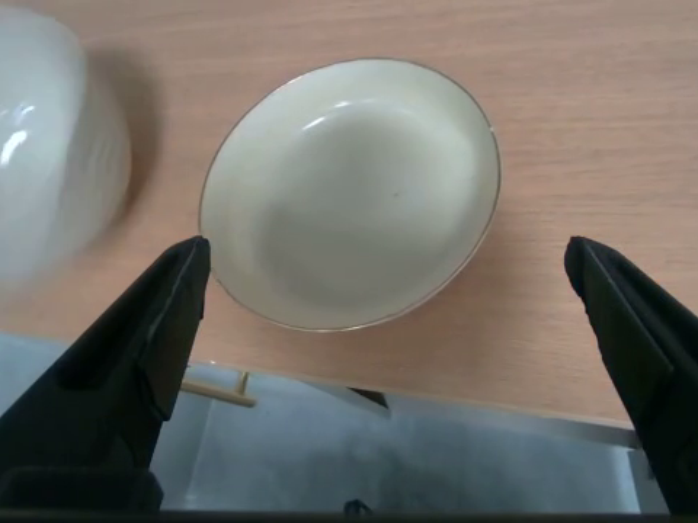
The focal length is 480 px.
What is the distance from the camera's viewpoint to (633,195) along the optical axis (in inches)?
8.63

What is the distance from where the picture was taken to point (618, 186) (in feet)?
0.73

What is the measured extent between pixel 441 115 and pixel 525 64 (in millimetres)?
64

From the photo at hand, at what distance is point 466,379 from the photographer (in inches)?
8.12

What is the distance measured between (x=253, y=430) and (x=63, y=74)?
0.91 m

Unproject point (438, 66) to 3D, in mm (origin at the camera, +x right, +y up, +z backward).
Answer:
(53, 117, -284)

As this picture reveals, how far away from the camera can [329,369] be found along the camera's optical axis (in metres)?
0.23

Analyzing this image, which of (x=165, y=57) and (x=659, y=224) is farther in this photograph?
(x=165, y=57)

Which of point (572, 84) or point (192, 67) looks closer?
point (572, 84)

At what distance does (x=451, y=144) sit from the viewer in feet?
0.81

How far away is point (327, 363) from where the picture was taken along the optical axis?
0.23 metres

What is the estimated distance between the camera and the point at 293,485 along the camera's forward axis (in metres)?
0.97

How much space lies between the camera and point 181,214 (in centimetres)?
29.1

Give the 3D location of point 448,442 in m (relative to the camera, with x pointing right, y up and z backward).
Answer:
(0.192, -0.350, -0.921)

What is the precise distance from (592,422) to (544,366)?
0.03m

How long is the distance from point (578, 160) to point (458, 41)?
0.362 ft

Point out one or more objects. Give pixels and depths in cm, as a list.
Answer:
- shallow dish (351, 188): 26.4 cm
